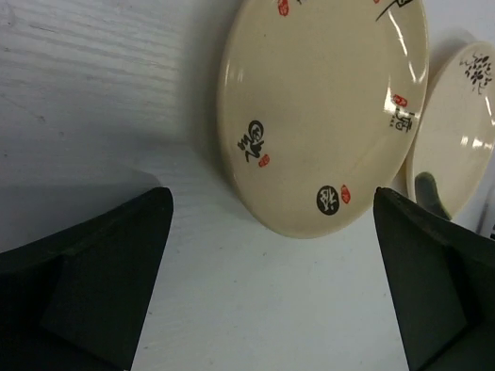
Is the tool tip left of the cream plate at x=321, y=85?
Yes
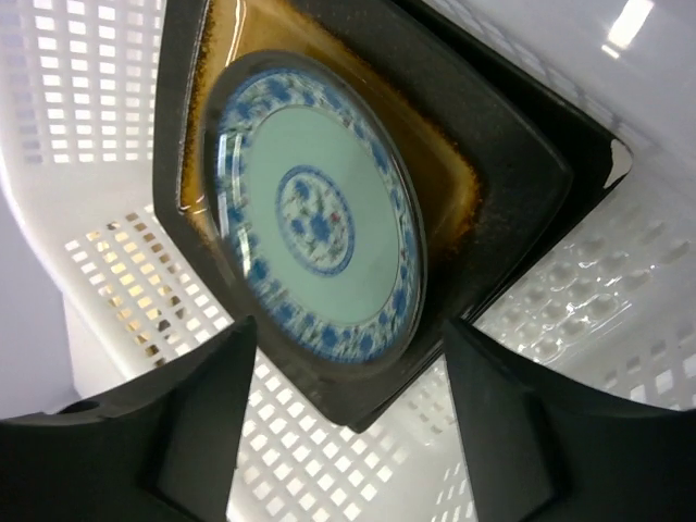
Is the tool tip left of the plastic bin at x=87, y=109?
No
